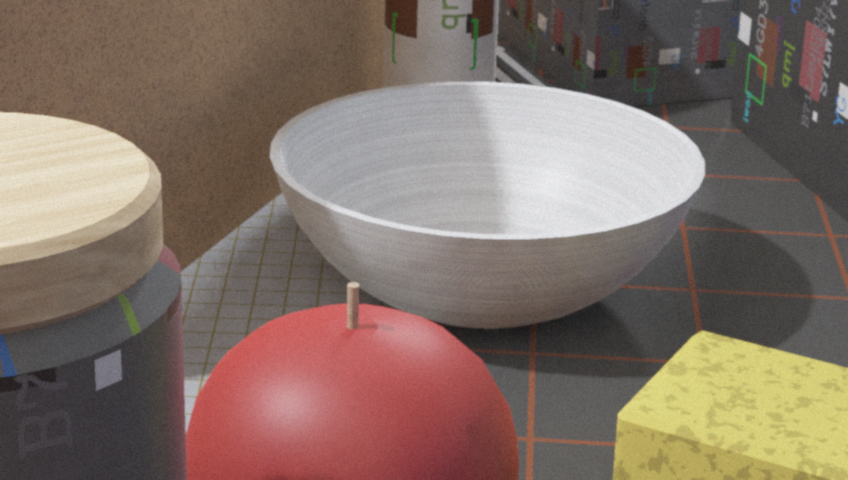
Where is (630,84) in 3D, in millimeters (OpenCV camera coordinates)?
(85, -64, 748)

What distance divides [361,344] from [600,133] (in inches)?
9.46

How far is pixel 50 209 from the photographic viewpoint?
0.974ft

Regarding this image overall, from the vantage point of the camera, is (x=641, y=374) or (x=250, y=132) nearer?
(x=641, y=374)

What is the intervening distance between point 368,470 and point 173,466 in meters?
0.062

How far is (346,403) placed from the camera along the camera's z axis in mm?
378

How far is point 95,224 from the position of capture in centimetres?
29.2

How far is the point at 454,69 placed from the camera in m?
0.666

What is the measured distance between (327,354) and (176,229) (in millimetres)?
202

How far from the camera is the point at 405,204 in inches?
24.13

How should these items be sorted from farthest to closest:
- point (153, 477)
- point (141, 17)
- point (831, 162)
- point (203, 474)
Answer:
1. point (831, 162)
2. point (141, 17)
3. point (203, 474)
4. point (153, 477)

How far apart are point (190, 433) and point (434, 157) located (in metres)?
0.240

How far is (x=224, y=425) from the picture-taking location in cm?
38.7

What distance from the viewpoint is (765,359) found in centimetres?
48.1

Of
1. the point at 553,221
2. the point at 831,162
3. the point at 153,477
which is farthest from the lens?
the point at 831,162

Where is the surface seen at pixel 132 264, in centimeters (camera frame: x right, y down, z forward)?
(-4.8, 0.4, 30.1)

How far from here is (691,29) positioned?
2.452ft

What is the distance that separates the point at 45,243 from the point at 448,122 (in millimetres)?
348

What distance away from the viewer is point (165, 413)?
31.5 cm

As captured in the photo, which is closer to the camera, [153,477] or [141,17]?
[153,477]

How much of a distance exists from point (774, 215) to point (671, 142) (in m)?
0.084

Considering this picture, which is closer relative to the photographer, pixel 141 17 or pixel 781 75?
pixel 141 17

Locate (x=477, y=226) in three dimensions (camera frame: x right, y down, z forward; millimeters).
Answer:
(18, -5, 615)
